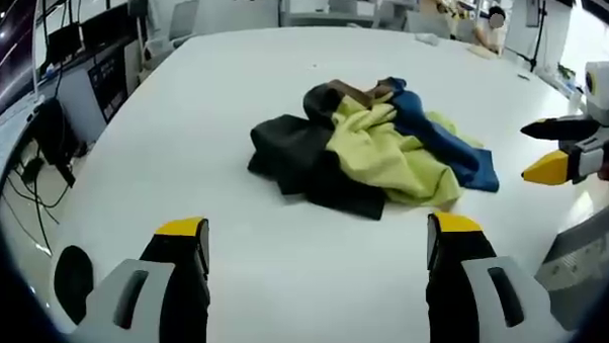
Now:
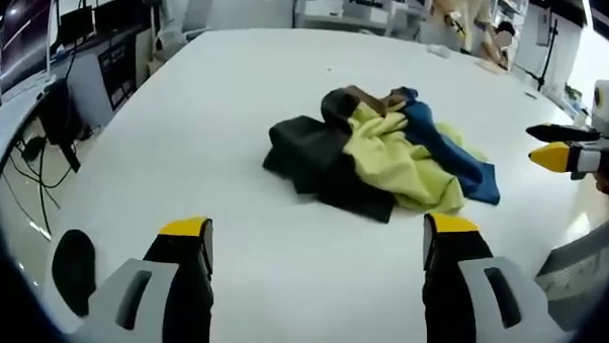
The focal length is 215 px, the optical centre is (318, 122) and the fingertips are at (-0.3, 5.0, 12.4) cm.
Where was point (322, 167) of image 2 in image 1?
[305, 166]
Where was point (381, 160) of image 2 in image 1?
[369, 154]
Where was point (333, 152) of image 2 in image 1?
[315, 150]
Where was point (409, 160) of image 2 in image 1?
[398, 153]
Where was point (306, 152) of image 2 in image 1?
[288, 151]
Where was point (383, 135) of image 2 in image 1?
[371, 128]
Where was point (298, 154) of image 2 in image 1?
[282, 154]
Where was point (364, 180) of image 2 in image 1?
[351, 177]
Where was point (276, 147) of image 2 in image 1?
[259, 148]
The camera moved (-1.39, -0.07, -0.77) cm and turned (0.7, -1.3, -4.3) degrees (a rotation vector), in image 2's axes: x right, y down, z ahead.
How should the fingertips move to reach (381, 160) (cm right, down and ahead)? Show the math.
Same point in image 1: (369, 154)
Lens distortion: small
With the camera's turn undone = (369, 154) rotated by (-0.7, 1.3, 4.3) degrees = (372, 161)
Disparity in x = 372 - 381 = -9 px, too small to triangulate
Depth by eye ~ 22.5 cm
Right of the camera ~ 6.9 cm
Down from the camera ~ 4.2 cm
Offset = (right, down, depth) - fingertips = (6.9, 4.2, 22.5) - (-0.3, 5.0, 12.4) = (7.2, -0.8, 10.1) cm
Between the fingers? no
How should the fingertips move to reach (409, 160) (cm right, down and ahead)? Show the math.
Same point in image 1: (398, 153)
Lens distortion: small
With the camera's turn undone = (398, 153) rotated by (-0.7, 1.3, 4.3) degrees = (401, 162)
Disparity in x = 401 - 409 = -8 px, too small to triangulate
Depth by eye ~ 22.0 cm
Right of the camera ~ 10.0 cm
Down from the camera ~ 4.2 cm
Offset = (right, down, depth) - fingertips = (10.0, 4.2, 22.0) - (-0.3, 5.0, 12.4) = (10.3, -0.8, 9.6) cm
Between the fingers? no
